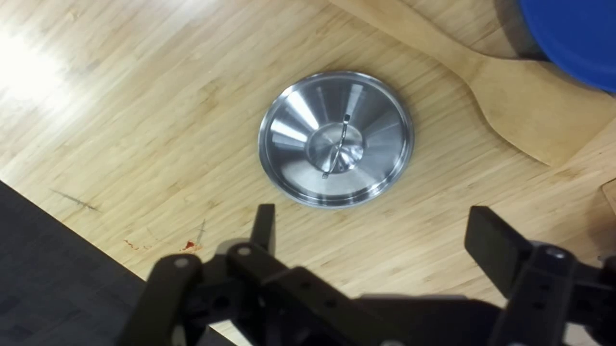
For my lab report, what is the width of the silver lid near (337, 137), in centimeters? Approx. 11.8 cm
